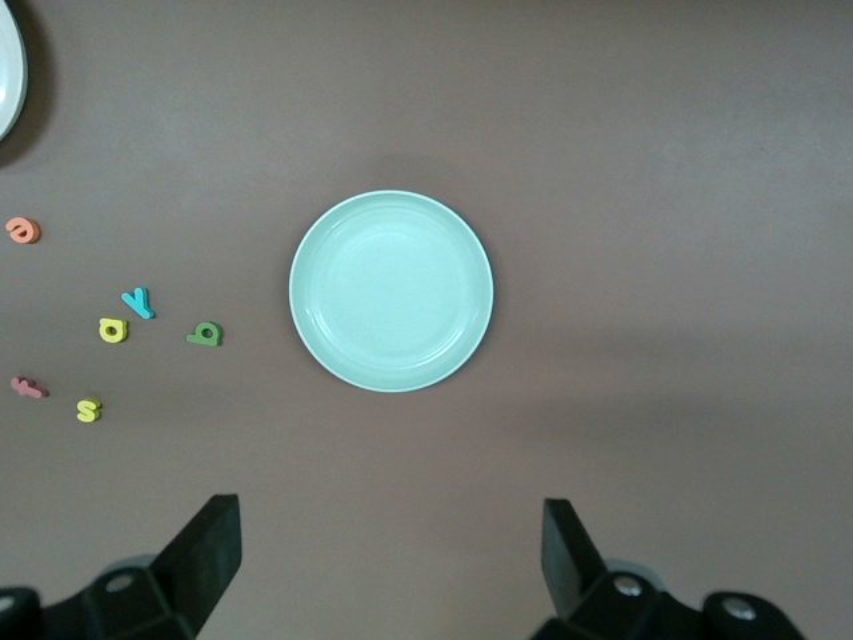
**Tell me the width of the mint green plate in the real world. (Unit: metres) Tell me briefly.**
0.199m wide.

